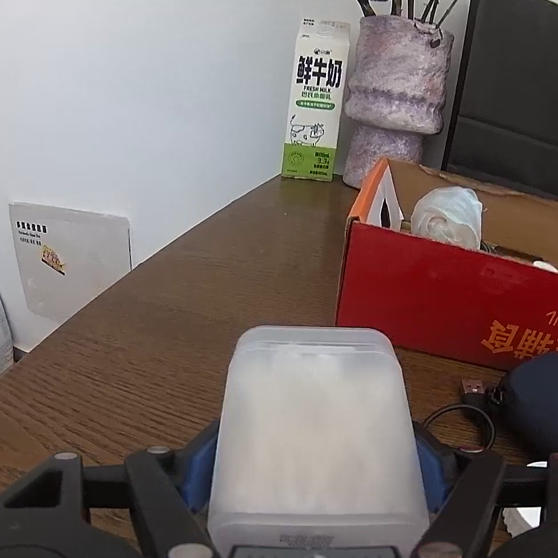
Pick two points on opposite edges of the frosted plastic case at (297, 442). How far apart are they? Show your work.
True size ≈ 5.4 cm
Endpoints: (218, 442), (414, 443)
Size in the image = √((414 − 218)² + (443 − 442)²) = 196 px
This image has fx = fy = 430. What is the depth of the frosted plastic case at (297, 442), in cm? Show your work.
Depth = focal length × true size / size in the image = 430 × 5.4 / 196 = 11.8 cm
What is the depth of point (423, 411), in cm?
20.0
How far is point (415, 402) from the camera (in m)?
0.21
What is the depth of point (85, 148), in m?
0.72
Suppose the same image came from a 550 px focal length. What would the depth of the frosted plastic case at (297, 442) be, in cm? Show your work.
Depth = focal length × true size / size in the image = 550 × 5.4 / 196 = 15.2 cm
